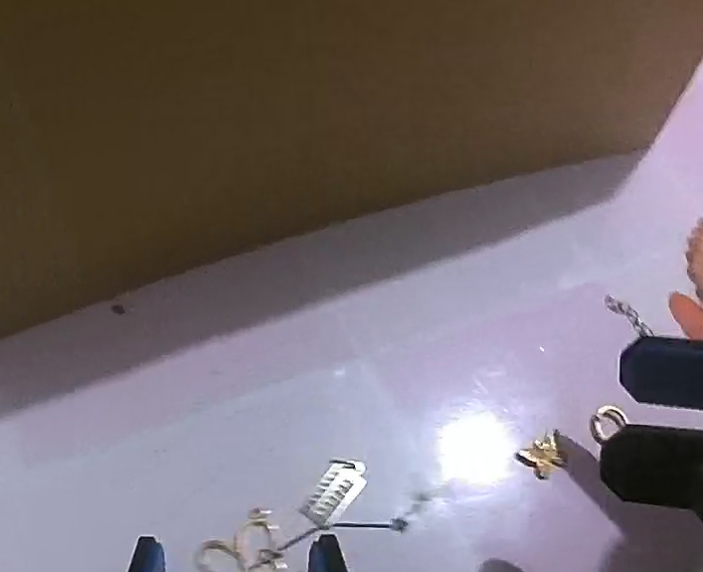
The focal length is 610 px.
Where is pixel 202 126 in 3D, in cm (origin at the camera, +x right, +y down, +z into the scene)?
(-3.2, -3.7, 13.4)

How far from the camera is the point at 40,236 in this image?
12.8 centimetres

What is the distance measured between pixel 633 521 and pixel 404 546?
6.9cm

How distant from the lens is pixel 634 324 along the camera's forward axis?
0.192 m

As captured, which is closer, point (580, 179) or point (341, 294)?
point (341, 294)

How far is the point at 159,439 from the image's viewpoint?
13.6 cm

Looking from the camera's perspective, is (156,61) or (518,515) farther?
(518,515)

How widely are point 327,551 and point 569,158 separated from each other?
0.193 metres

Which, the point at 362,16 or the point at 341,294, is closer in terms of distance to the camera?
the point at 362,16

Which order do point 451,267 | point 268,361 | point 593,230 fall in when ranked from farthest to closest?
point 593,230 → point 451,267 → point 268,361

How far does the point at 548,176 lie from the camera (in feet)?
0.760

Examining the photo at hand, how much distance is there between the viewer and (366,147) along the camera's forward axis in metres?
0.171

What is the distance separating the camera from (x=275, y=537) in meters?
0.127

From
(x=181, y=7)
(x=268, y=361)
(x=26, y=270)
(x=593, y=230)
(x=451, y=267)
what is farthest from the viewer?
(x=593, y=230)

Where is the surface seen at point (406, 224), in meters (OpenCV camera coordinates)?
(0.018, -0.020, 0.197)

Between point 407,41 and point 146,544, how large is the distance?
0.129 meters

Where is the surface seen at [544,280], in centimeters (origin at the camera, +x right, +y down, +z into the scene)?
(6.3, -0.4, 19.4)

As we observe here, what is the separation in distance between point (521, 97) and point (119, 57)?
0.430 ft

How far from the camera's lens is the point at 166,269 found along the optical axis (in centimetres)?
16.3

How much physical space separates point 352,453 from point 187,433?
4.0cm

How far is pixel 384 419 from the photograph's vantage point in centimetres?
15.1

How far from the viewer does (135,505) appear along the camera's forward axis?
0.408 ft

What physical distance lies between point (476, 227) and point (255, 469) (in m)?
0.112
